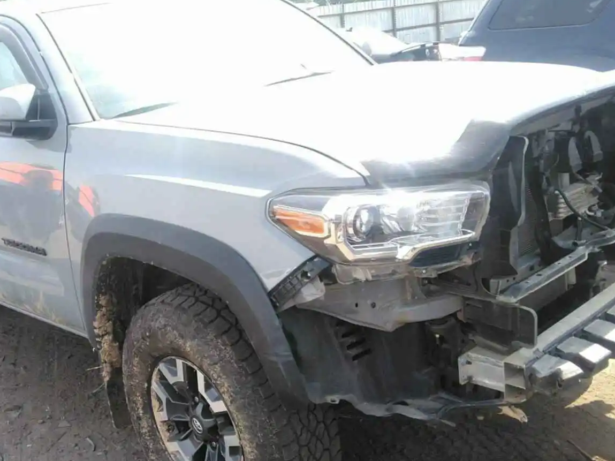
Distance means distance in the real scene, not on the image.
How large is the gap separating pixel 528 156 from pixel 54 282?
1.98m

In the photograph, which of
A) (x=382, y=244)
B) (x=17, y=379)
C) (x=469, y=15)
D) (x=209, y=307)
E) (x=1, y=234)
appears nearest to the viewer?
(x=382, y=244)

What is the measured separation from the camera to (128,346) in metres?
2.87

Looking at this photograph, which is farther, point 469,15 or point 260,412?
point 469,15

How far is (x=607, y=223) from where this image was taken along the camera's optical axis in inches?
119

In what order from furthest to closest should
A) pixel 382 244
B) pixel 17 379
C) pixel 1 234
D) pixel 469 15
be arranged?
pixel 469 15, pixel 17 379, pixel 1 234, pixel 382 244

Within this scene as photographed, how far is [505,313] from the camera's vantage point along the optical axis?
236 centimetres

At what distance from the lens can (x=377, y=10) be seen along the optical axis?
21.1 m

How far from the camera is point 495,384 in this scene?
7.60 ft

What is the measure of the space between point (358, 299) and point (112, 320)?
121 cm

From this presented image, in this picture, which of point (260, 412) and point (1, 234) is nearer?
point (260, 412)

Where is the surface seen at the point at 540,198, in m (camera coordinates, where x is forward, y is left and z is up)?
(2.69, -0.78, 0.11)

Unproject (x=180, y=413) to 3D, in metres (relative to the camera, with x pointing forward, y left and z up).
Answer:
(2.83, 0.47, -0.67)

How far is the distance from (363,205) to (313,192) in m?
0.15

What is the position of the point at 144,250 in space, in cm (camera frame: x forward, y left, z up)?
(268, 57, -7)

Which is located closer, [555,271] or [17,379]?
[555,271]

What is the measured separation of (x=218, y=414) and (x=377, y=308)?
78 cm

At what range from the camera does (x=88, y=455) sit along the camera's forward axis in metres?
3.51

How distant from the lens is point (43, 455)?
11.6 ft

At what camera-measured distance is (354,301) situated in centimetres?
230

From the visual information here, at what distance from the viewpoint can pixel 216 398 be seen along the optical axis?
2650mm

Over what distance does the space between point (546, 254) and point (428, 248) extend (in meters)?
0.72

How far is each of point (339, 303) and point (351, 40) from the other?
2.18 m
